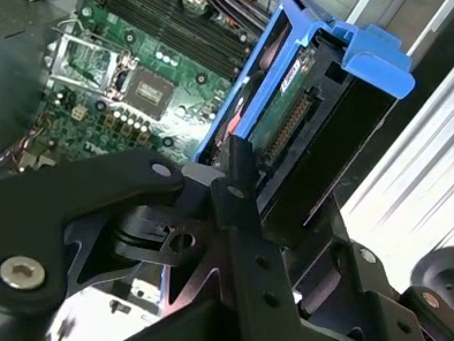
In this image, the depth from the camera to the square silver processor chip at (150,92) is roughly 17.4 in.
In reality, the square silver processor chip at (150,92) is 1.6 in wide.
